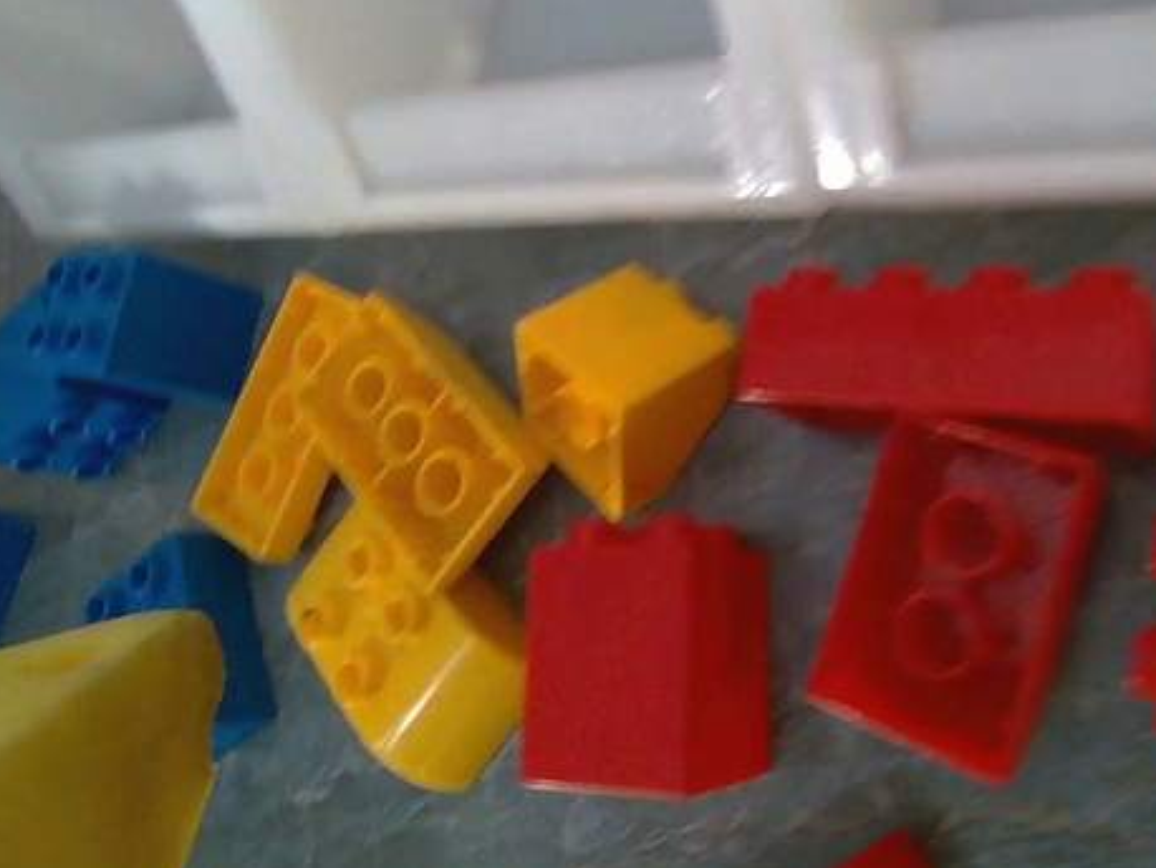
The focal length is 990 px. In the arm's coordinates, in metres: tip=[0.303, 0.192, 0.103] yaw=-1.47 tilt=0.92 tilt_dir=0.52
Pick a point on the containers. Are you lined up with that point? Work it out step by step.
Containers: pixel (1111, 109)
Spot straight below the gripper: (929, 660)
Offset right in the image ≈ 0.038 m
Offset up in the image ≈ 0.076 m
Image right, in the arm's axes = (cos(yaw), sin(yaw)) = (cos(-1.47), sin(-1.47)) = (0.101, -0.995)
Image up, in the arm's axes = (-sin(yaw), cos(yaw)) = (0.995, 0.101)
Move = offset right × image right + offset up × image up = 0.038 × (0.101, -0.995) + 0.076 × (0.995, 0.101) = (0.079, -0.030) m
New position = tip + move = (0.303, 0.192) + (0.079, -0.030) = (0.382, 0.162) m
Length of the move = √(0.079² + (-0.030)²) = 0.085 m
Lined up (within 0.02 m)? 0.085 ≥ 0.02, so no
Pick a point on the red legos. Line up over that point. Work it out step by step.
Red legos: pixel (649, 659)
Spot straight below the gripper: (929, 660)
Offset right in the image ≈ -0.042 m
Offset up in the image ≈ 0.000 m
Image right, in the arm's axes = (cos(yaw), sin(yaw)) = (cos(-1.47), sin(-1.47)) = (0.101, -0.995)
Image up, in the arm's axes = (-sin(yaw), cos(yaw)) = (0.995, 0.101)
Move = offset right × image right + offset up × image up = -0.042 × (0.101, -0.995) + 0.000 × (0.995, 0.101) = (-0.004, 0.042) m
New position = tip + move = (0.303, 0.192) + (-0.004, 0.042) = (0.299, 0.234) m
Length of the move = √((-0.004)² + 0.042²) = 0.042 m
Lined up already (within 0.02 m)? 0.042 ≥ 0.02, so no
